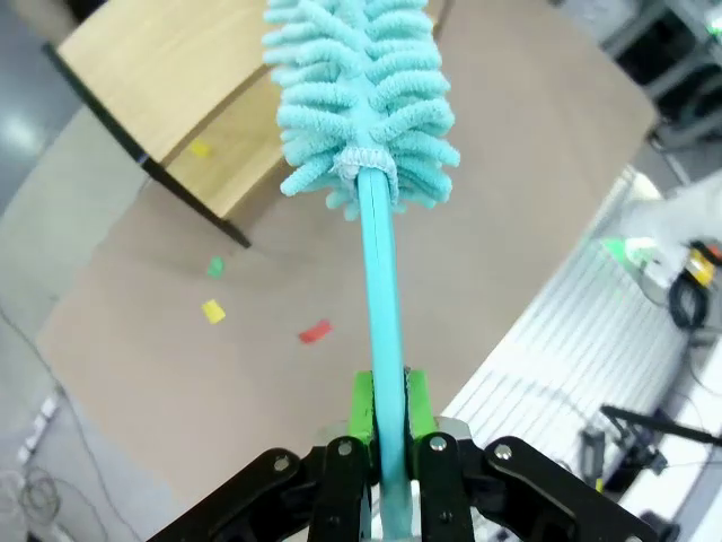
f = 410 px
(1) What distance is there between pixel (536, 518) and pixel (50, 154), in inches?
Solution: About 81.2 in
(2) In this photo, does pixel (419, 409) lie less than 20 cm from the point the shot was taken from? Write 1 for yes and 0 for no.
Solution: 1
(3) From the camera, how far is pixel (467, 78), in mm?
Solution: About 659 mm
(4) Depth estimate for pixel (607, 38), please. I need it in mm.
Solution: About 1490 mm
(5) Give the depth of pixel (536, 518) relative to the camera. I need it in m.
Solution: About 0.082 m
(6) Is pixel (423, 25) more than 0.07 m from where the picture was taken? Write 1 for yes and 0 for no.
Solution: 1
